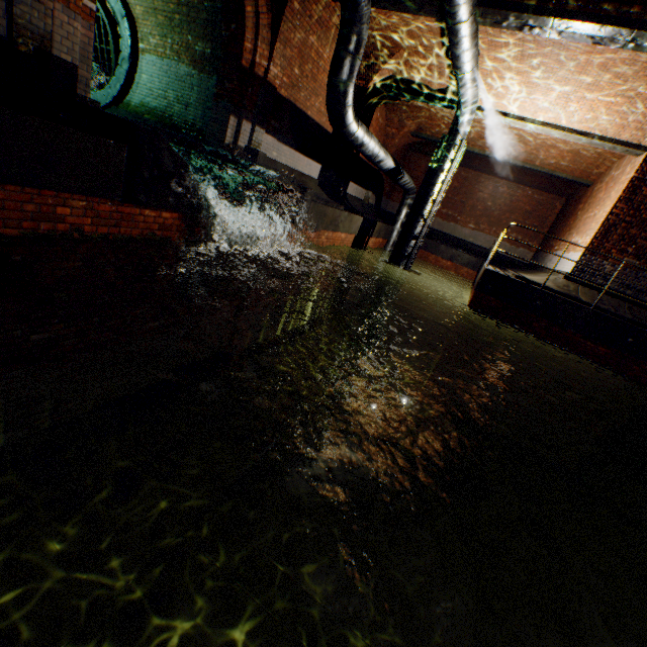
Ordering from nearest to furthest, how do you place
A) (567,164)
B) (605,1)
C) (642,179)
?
(605,1), (642,179), (567,164)

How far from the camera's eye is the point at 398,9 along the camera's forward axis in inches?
273

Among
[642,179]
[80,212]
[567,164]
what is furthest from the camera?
[567,164]

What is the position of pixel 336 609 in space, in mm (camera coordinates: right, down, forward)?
(196, 4431, 5020)

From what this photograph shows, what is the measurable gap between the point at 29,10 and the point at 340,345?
11227 millimetres

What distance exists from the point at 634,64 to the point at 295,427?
10.7m

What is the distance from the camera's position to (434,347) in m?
15.9

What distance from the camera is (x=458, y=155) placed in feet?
35.2

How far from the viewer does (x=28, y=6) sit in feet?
14.0

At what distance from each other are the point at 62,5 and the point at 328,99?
183 inches

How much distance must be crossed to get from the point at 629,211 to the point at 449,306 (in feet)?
33.5

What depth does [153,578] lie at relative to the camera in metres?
4.51

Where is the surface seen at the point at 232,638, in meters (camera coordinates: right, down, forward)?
(-1.20, 4.14, 4.25)

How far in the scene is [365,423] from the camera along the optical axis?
30.5ft

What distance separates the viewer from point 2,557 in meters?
3.90

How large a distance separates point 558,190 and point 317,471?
19090 millimetres

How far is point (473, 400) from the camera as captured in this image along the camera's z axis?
32.8 feet

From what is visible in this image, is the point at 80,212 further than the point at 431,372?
No

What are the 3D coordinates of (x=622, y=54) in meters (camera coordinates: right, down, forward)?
(5.81, -5.24, 6.30)

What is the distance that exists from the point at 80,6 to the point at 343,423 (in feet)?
31.5

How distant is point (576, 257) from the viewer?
10234 mm

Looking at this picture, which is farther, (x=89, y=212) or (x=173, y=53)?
(x=173, y=53)

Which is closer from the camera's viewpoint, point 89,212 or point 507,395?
point 89,212
